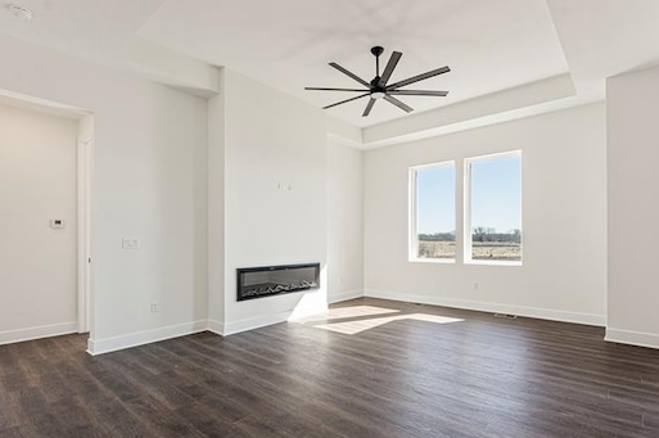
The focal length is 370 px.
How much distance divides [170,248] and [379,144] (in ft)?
14.0

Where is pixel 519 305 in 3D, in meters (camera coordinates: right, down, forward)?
(2.96, 1.34, 5.48)

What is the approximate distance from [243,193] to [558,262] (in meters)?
4.59

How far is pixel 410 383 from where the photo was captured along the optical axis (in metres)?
2.97

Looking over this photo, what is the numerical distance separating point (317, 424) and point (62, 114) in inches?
184

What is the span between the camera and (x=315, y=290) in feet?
19.0

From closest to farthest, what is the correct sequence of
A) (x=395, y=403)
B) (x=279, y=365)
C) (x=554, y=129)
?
1. (x=395, y=403)
2. (x=279, y=365)
3. (x=554, y=129)

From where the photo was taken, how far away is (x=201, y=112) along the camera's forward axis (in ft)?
16.5

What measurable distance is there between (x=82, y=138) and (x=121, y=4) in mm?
2248

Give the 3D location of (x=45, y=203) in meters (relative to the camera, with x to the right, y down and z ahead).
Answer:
(-3.50, -0.18, 4.69)

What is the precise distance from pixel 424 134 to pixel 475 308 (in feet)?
10.2

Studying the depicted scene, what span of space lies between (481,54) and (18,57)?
4721 mm

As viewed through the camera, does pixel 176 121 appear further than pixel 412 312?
No

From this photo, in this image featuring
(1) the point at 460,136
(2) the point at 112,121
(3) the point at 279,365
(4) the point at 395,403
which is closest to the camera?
(4) the point at 395,403

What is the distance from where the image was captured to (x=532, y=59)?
4312mm

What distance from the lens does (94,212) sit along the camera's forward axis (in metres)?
4.03

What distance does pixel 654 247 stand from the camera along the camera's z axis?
3792 millimetres

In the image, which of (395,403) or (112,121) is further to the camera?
(112,121)

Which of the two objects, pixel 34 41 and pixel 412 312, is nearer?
pixel 34 41

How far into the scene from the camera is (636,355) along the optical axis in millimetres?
3521

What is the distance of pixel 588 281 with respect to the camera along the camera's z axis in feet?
16.1

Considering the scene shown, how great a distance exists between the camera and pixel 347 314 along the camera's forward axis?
5.74 metres

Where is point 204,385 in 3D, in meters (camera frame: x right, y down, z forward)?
(-1.04, 1.40, 3.04)
